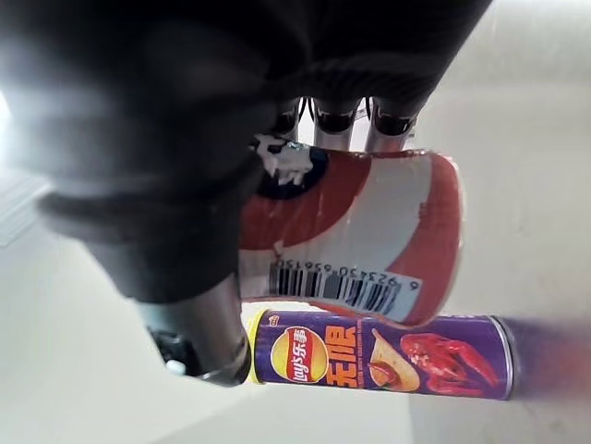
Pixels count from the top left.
From the camera's point of view, is pixel [381, 125] more than 200 mm away? Answer: no
From the camera's point of view, is the barcode seen at [337, 286] more than 150 mm away? Answer: no
From the camera's point of view, is pixel [369, 260] more than 46 mm away? Answer: yes
From the camera's point of view, is pixel [209, 365] more than 170 mm away? Answer: no
From the camera's point of view, is pixel [560, 333] more than 70 mm away? Answer: yes
